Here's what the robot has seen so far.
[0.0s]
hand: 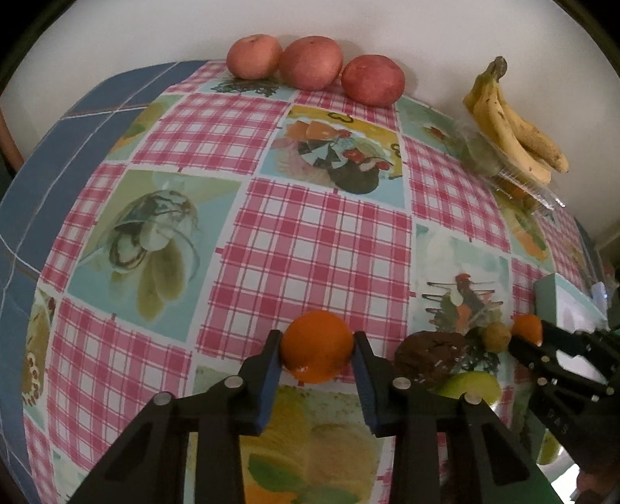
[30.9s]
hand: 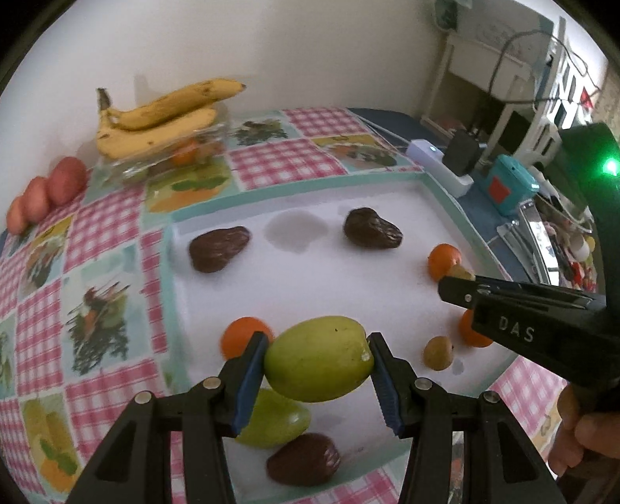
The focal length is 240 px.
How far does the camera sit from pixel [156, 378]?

About 13.7 cm.

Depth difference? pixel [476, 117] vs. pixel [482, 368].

About 39.8 cm.

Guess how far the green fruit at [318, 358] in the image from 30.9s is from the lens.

About 8.8 cm from the camera.

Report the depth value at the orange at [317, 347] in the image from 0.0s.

It's roughly 9.2 cm from the lens.

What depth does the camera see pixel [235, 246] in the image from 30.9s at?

It's 18.5 cm away.

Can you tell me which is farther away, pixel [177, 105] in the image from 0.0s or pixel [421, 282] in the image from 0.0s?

pixel [177, 105] in the image from 0.0s

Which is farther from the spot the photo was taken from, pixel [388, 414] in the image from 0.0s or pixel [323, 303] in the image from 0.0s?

Pixel [323, 303] in the image from 0.0s is further.

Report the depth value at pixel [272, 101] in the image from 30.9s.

Its depth is about 39.2 cm.

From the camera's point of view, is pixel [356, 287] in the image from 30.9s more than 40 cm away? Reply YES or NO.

NO.

